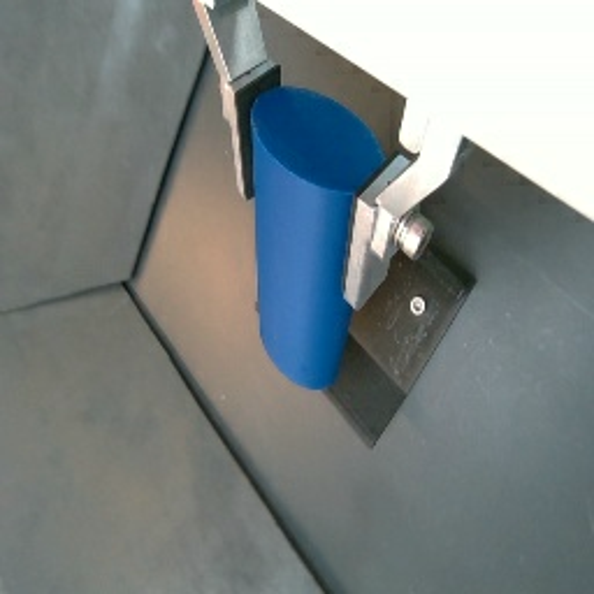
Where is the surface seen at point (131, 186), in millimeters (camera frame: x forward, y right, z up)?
(380, -168, 87)

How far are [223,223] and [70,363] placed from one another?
207 millimetres

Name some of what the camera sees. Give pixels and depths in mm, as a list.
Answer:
- blue peg (307, 233): 126 mm
- fixture (404, 337): 260 mm

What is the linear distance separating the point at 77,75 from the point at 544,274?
40.4cm

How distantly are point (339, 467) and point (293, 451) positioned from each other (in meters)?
0.045

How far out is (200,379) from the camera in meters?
0.378

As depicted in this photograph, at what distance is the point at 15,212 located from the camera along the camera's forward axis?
37.8 cm

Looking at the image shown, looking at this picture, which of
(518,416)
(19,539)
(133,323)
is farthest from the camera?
(133,323)

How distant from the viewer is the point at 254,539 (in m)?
0.318

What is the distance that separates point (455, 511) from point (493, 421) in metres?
0.057

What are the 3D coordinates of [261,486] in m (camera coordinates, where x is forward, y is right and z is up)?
(0.343, -0.028, -0.135)

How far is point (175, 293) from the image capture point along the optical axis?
390 millimetres

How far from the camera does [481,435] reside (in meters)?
0.243

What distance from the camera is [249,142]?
145 mm

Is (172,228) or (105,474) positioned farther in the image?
(172,228)

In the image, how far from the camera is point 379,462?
282 mm

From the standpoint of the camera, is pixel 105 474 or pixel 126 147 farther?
pixel 126 147

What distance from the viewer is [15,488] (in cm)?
33.9
